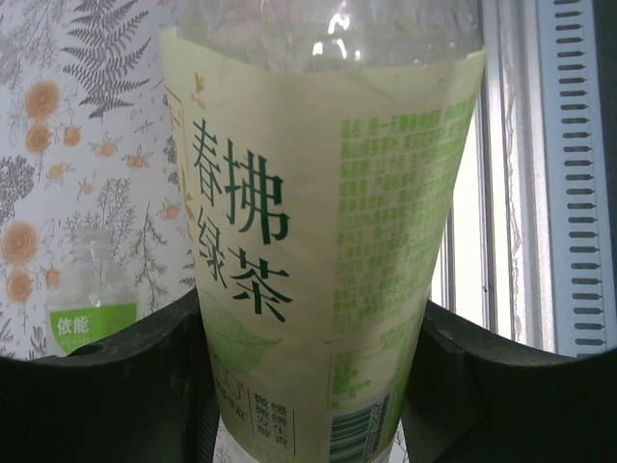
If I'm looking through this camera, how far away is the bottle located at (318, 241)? In camera coordinates, the bottle located at (318, 241) has a depth of 5.8 cm.
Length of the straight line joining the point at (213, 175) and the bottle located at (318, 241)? The point at (213, 175) and the bottle located at (318, 241) sit about 2.2 cm from each other.
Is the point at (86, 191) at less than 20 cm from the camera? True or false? False.
